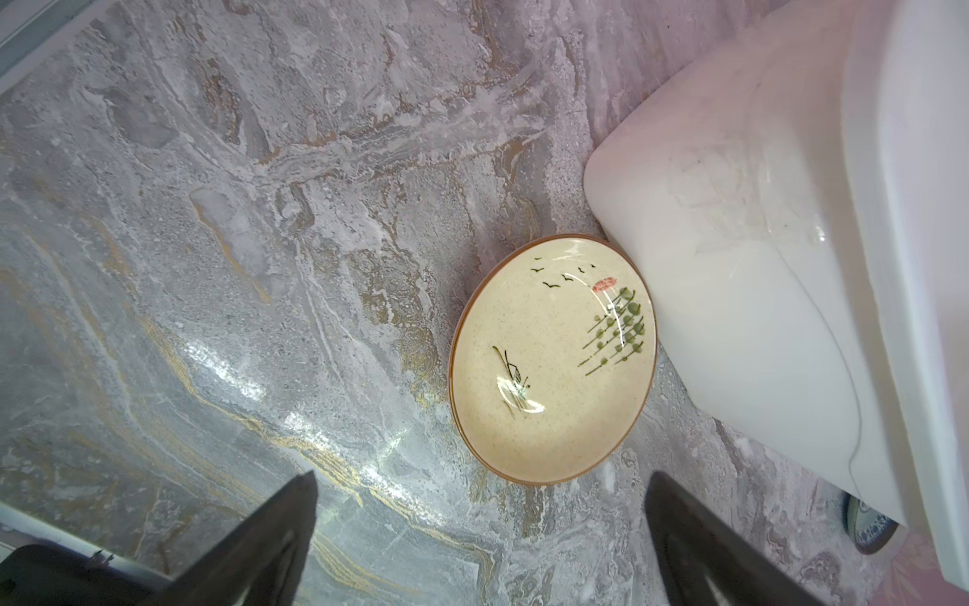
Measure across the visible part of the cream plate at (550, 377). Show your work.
Actual size ≈ 17.5 cm
Opposite edges: (512, 480), (592, 238)
Size in pixels = √((592 - 512)² + (480 - 238)²) = 255 px
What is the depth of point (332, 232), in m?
0.216
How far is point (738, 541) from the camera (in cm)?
6.8
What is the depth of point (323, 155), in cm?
20.9
